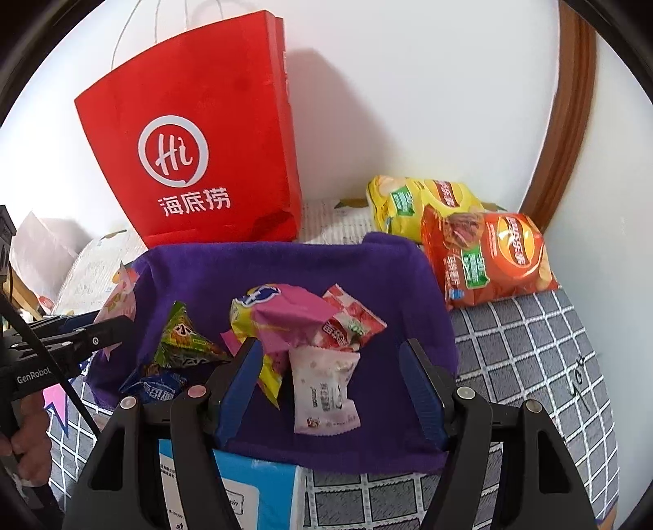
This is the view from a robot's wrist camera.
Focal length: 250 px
(1) i need the depth for the red paper bag @ <204, 155>
[inches]
Solution: It's 7.8 inches away.
(2) i need the depth for the yellow crisp bag @ <416, 199>
[inches]
Solution: It's 11.4 inches away.
(3) i need the depth for the green triangular packet @ <183, 338>
[inches]
Solution: It's 7.6 inches away.
(4) i need the depth for the orange crisp bag @ <489, 257>
[inches]
Solution: It's 9.2 inches away.
(5) i need the depth for the red strawberry packet @ <351, 322>
[inches]
Solution: It's 8.4 inches away.
(6) i need the depth for pixel <208, 301>
[inches]
Solution: It's 10.2 inches away.
(7) Check whether the distance from the camera to pixel <226, 264> exceeds 20 inches.
Solution: No.
